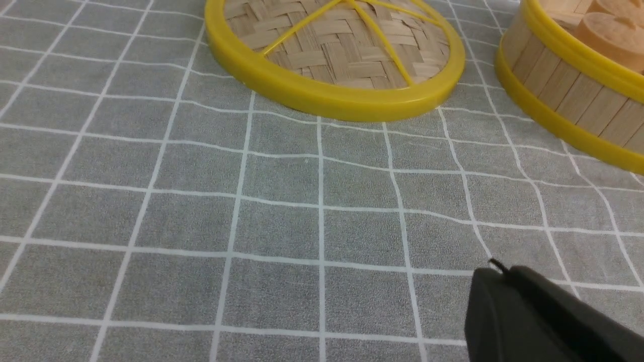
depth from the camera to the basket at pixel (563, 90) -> About 35.0 cm.
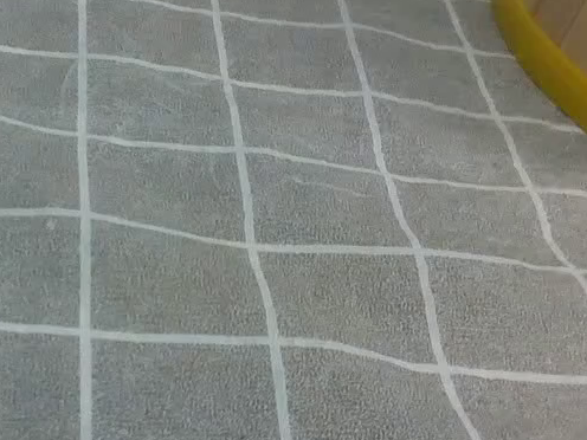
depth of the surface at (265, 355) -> About 27.3 cm.
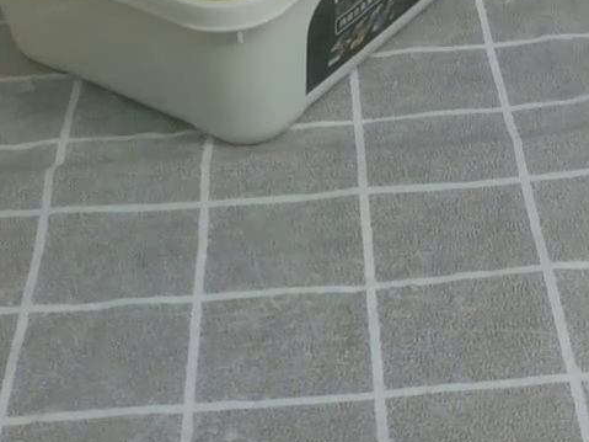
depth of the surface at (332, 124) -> About 38.9 cm.
